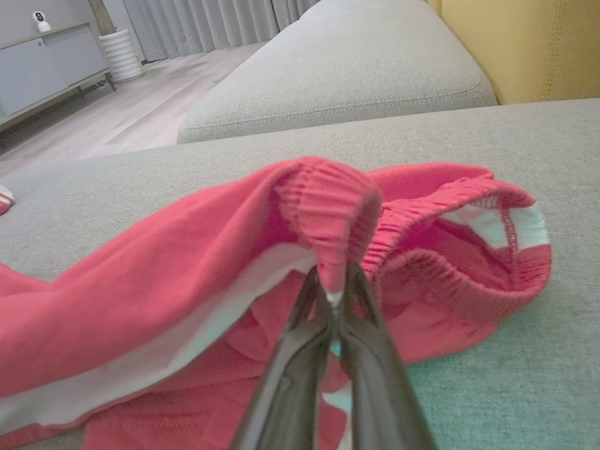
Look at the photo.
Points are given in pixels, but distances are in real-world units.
The vector from the spot at 127,106 to the spot at 227,109 has a length of 216.7 centimetres.
The distance from the spot at 560,121 to the spot at 575,366 is 24.0 centimetres.
Depth comparison of the spot at 60,410 and the spot at 575,366: the farther is the spot at 60,410.
Depth comparison of the spot at 113,94 and the spot at 227,109: the farther is the spot at 113,94.
